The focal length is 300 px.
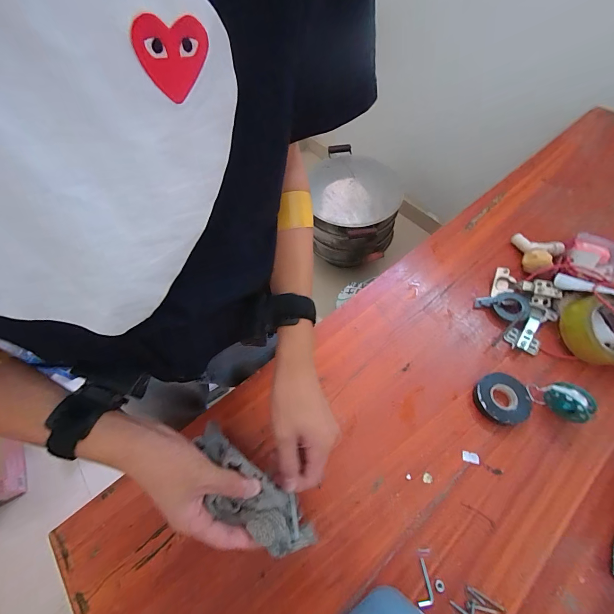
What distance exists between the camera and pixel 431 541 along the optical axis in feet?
1.295

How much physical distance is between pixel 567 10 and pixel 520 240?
2.303 ft

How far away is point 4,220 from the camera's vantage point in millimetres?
176

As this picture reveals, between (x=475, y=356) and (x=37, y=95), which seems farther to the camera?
(x=475, y=356)

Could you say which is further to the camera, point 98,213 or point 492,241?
point 492,241

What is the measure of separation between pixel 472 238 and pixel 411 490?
1.660 ft

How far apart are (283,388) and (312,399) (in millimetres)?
33

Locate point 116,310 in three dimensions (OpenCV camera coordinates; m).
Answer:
(-0.170, 0.003, 0.271)

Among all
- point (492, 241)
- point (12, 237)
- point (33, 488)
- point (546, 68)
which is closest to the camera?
point (12, 237)

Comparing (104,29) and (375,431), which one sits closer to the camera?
(104,29)

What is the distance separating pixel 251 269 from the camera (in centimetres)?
34.6

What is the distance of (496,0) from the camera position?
89.0 centimetres

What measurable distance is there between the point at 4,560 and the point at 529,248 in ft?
6.042

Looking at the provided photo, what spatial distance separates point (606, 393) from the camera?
47.9cm

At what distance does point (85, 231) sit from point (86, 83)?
0.292 feet

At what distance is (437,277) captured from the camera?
23.68 inches

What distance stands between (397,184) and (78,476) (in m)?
1.785

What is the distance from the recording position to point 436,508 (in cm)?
41.3

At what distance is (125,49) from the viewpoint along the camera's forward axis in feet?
0.489

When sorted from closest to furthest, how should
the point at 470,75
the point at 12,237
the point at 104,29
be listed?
1. the point at 104,29
2. the point at 12,237
3. the point at 470,75

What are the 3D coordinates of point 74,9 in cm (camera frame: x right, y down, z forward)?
(-10.2, -13.1, 13.2)

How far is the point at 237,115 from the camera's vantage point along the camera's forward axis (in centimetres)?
22.2

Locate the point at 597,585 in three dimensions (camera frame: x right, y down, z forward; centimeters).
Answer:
(34.8, 33.4, 37.3)
